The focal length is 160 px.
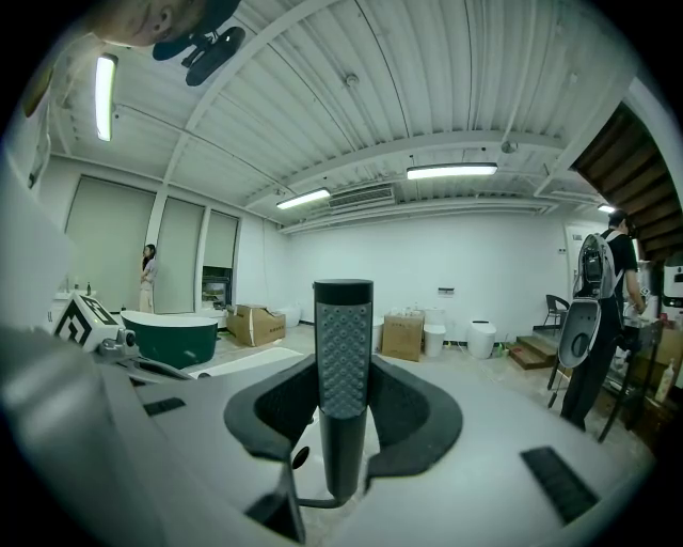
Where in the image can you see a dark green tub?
[171,333]

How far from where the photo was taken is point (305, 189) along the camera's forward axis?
9.416ft

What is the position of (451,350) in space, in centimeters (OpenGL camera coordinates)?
(181.8, -129.4, -228.1)

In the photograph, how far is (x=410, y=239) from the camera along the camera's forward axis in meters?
3.038

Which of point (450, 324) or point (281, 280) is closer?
point (450, 324)

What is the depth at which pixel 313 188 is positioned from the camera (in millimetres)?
2845

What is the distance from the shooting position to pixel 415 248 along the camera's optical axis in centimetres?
298.2

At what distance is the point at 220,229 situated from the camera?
2.942 m

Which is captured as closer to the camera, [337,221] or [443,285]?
[443,285]

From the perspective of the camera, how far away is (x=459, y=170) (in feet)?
5.028

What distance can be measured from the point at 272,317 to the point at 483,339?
11.507 feet

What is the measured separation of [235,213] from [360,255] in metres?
2.988

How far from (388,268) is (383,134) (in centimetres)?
231.5

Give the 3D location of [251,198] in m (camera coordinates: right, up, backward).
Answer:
(-1.963, 1.609, -2.941)

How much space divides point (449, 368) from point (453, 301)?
124.3cm

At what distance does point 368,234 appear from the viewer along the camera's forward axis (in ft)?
11.311

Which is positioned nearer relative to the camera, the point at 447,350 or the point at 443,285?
the point at 447,350

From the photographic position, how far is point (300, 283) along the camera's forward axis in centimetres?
419.9
